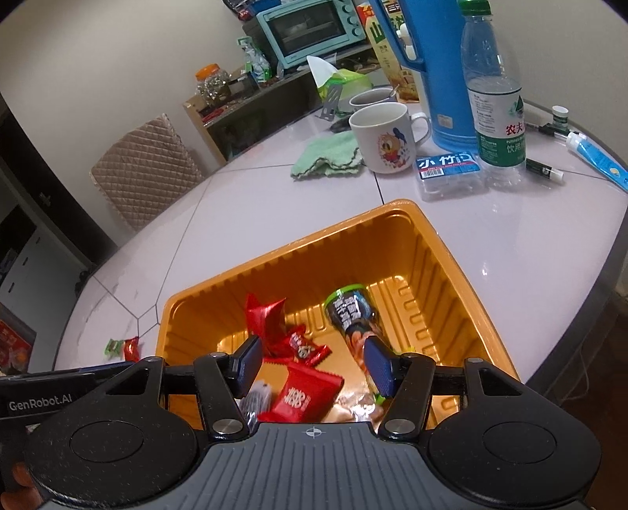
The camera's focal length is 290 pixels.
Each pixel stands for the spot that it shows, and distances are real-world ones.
The straight-line distance between the spot at pixel (466, 293) and the spot at pixel (547, 285) is 4.9 in.
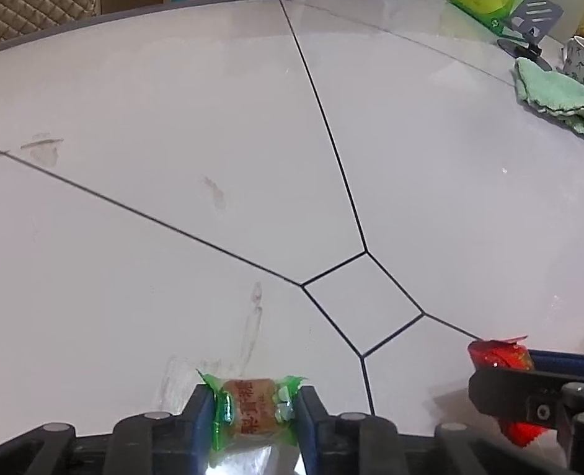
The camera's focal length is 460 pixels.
The straight-line distance between the spot at pixel (504, 284) and the spot at pixel (333, 75) is 8.7 in.
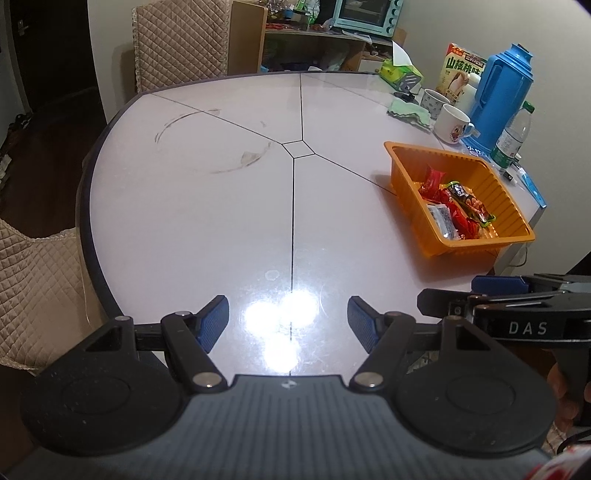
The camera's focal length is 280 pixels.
The straight-line distance between the spot at pixel (148, 68) and the spot at pixel (118, 364) is 50.7 in.
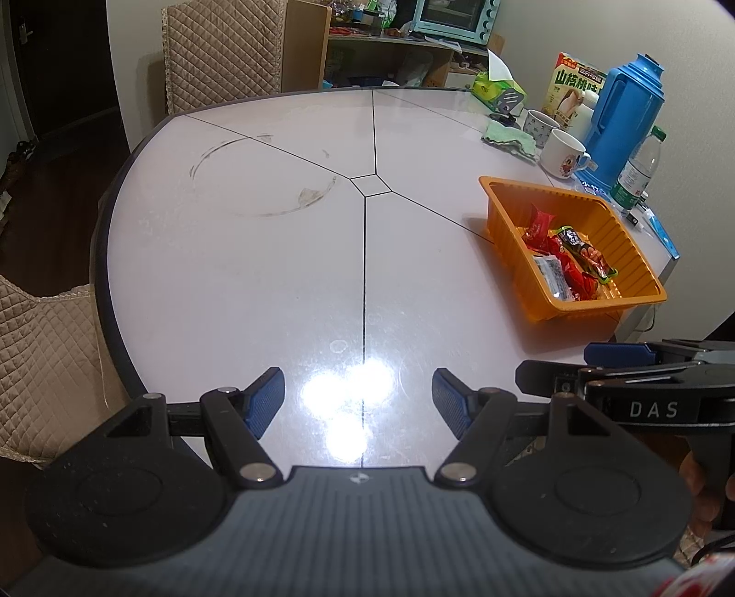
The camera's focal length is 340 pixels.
The straight-line distance between the spot at pixel (549, 155) and the spot at pixel (339, 13) is 38.8 in.
